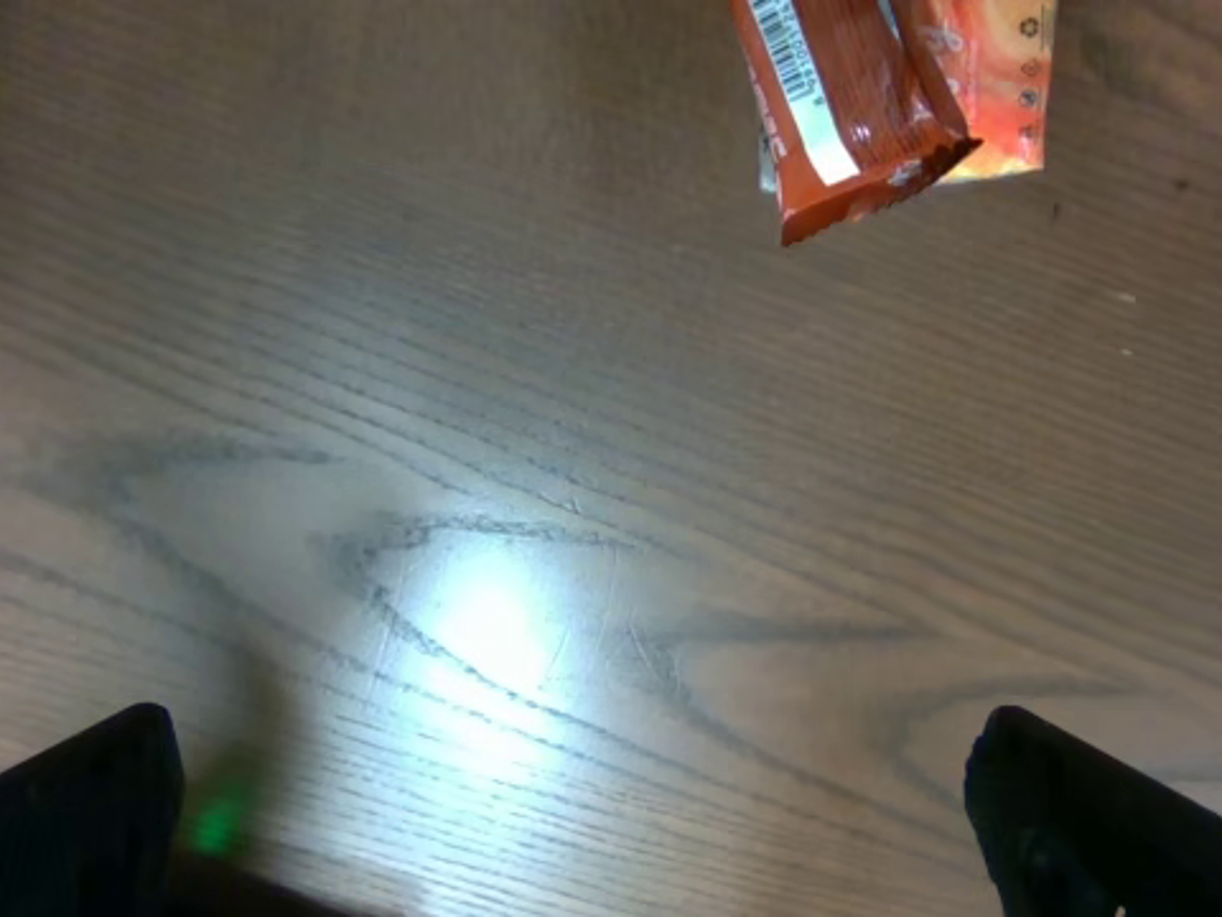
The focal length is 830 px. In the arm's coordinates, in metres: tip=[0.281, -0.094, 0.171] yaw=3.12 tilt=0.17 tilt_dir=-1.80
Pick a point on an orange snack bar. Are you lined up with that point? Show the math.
Orange snack bar: pixel (866, 136)
Going straight down, the gripper lands at: (548, 404)
Offset right in the picture ~ 0.074 m
Offset up in the picture ~ 0.079 m
Picture right, in the arm's axes = (cos(yaw), sin(yaw)) = (cos(3.12), sin(3.12)) = (-1.000, 0.022)
Picture up, in the arm's axes = (-sin(yaw), cos(yaw)) = (-0.022, -1.000)
Move = offset right * picture right + offset up * picture up = 0.074 * (-1.000, 0.022) + 0.079 * (-0.022, -1.000) = (-0.076, -0.077) m
New position = tip + move = (0.281, -0.094) + (-0.076, -0.077) = (0.205, -0.171) m
Length of the move = sqrt((-0.076)**2 + (-0.077)**2) = 0.108 m
Lined up (within 0.02 m)? 0.108 >= 0.02, so no
